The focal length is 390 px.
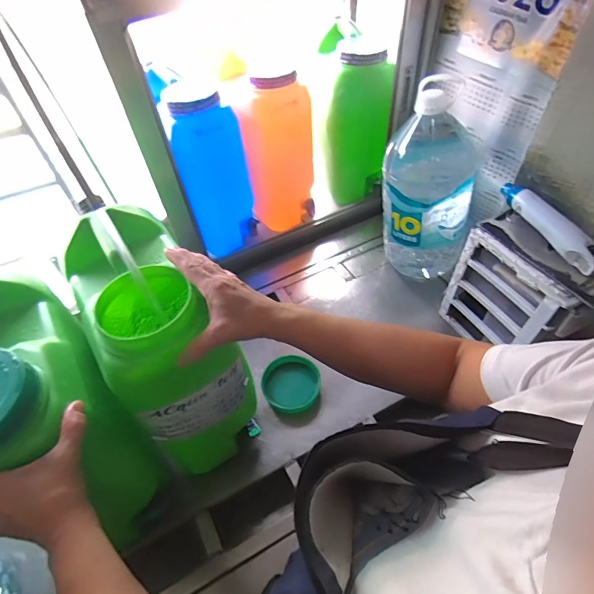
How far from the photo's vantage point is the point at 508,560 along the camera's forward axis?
0.582ft

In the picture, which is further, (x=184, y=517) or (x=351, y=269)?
(x=351, y=269)

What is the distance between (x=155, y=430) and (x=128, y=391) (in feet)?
0.35

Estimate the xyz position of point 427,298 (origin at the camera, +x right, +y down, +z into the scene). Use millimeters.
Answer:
(325, 3, 963)

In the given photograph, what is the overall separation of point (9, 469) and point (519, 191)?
33.20 inches

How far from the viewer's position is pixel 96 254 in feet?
1.84

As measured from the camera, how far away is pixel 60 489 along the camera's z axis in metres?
0.36

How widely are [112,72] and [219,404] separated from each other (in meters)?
0.54

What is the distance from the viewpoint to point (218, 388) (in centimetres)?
52.9

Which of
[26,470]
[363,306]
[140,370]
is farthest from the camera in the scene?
[363,306]

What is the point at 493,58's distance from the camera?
2.480 ft

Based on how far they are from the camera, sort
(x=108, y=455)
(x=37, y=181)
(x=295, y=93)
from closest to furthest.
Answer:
(x=108, y=455) → (x=295, y=93) → (x=37, y=181)

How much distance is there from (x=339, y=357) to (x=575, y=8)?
67.5cm

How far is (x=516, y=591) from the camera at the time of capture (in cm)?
16.3

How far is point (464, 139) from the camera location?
825mm

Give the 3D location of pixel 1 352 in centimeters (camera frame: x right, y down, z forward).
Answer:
(-30.2, 5.7, 39.5)

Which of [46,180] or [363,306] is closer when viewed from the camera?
[363,306]

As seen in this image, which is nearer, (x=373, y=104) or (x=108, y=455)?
(x=108, y=455)

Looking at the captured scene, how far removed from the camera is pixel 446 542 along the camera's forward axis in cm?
21.6

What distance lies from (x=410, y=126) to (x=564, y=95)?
262 mm

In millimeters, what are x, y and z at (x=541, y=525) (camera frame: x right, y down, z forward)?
(114, 107, 180)

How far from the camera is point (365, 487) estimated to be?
0.32 metres

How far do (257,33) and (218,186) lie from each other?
532 mm
